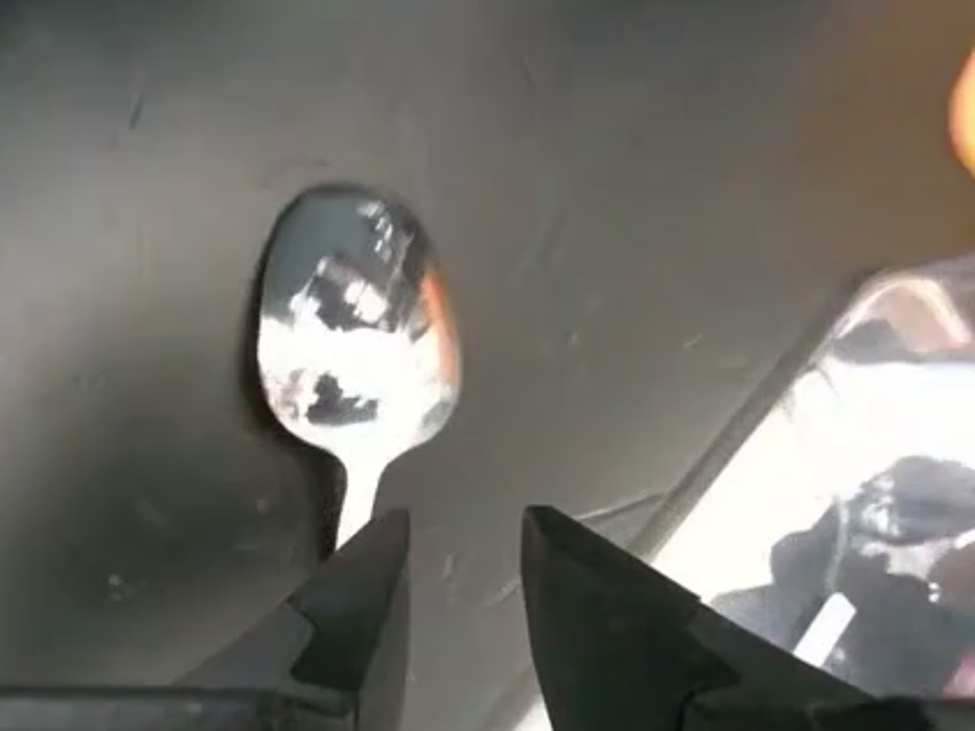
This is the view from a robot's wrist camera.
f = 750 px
Q: Does the plain silver spoon near 353,355 appear on the right-hand side relative to the gripper?
A: no
Q: Is the plain silver spoon near 353,355 still farther away than 100 mm along the line the tool tip is pointing?
A: no
Q: Homework: in the wrist camera image, how far above or below the gripper axis is the plain silver spoon near 353,355?
A: It's 13 mm up.
